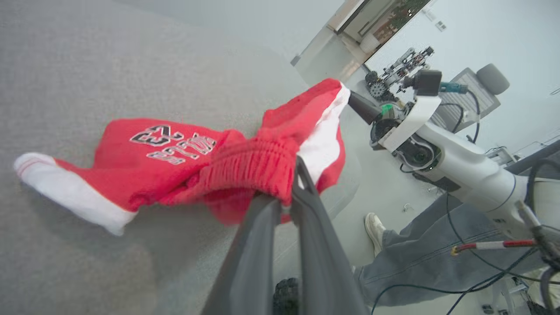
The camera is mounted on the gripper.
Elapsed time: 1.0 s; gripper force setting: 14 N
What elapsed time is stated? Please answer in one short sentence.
The stated elapsed time is 1.0 s.
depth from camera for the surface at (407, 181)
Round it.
1.94 m
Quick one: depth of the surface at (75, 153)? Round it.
0.18 m
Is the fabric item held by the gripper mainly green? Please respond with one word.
No
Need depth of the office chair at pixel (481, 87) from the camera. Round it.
1.81 m
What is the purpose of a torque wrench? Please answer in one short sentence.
A torque wrench is used to tighten fasteners to a specified torque.
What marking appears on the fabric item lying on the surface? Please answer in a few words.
Printed lettering and a graphic
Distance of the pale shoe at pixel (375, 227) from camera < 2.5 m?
yes
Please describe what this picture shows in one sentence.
A gripper holds a red and white garment on a grey surface, with a white robotic arm and a person's leg visible to the right.
